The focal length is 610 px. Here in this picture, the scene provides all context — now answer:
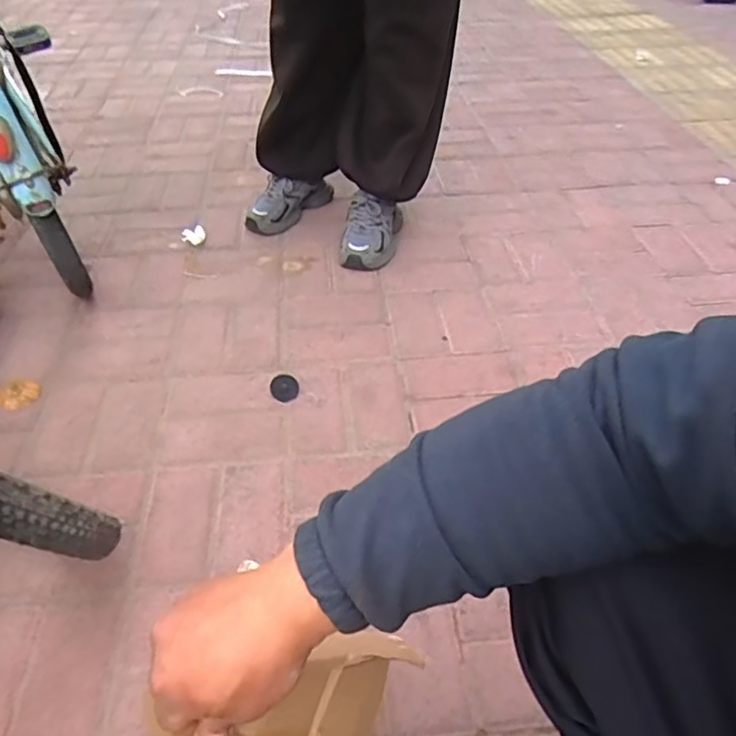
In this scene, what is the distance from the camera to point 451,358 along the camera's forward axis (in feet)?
3.53

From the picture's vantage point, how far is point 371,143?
118.0 centimetres

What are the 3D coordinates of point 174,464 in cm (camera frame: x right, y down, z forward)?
(-29.0, 14.4, 91.3)

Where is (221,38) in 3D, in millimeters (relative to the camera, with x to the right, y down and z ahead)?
(-546, -1228, 2275)

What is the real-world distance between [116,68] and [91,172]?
68.4 centimetres

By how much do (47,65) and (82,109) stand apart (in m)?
0.36

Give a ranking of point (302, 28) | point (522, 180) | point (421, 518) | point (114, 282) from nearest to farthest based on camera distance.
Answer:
point (421, 518)
point (302, 28)
point (114, 282)
point (522, 180)

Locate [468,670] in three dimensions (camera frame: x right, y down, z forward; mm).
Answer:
(114, 344, 694)

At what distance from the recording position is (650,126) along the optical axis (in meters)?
1.69

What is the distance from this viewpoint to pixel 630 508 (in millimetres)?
324

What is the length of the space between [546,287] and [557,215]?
283mm

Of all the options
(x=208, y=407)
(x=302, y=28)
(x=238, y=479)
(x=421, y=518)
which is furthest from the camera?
(x=302, y=28)

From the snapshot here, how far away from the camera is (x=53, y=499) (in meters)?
0.55

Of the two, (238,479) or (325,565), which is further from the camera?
(238,479)

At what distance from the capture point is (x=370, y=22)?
3.517ft

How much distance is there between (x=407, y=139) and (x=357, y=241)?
218 millimetres

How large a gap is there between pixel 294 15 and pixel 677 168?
3.310ft

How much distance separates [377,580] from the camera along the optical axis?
0.34m

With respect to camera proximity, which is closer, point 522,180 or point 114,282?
point 114,282

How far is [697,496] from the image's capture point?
0.29 meters

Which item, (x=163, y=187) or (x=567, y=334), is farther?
(x=163, y=187)

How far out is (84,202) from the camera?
143.4 centimetres

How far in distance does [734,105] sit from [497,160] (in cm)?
75.9
